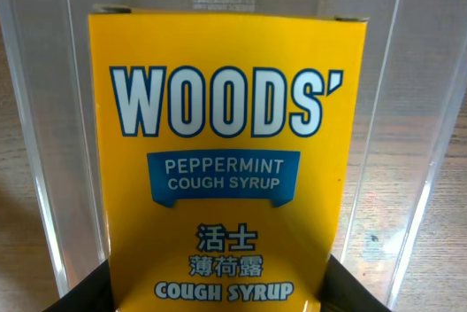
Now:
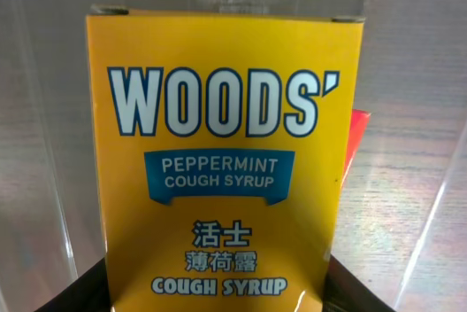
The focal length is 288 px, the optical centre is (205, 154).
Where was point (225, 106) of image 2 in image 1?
moved
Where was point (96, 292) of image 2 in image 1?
on the gripper
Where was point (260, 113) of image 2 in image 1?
moved
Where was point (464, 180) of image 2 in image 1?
[441, 176]
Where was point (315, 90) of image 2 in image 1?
moved
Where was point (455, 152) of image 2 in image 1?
[431, 151]
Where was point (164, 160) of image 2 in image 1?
moved
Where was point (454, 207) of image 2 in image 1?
[434, 202]
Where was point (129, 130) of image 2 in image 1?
moved
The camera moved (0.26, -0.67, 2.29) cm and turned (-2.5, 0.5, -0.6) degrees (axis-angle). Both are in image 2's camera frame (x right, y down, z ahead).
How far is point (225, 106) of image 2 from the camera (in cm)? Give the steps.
Match in image 1: it moved, so can't triangulate
Depth: about 6.1 cm
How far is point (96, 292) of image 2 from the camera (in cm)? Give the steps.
Match in image 1: it moves with the camera, so can't triangulate
Depth: about 6.8 cm
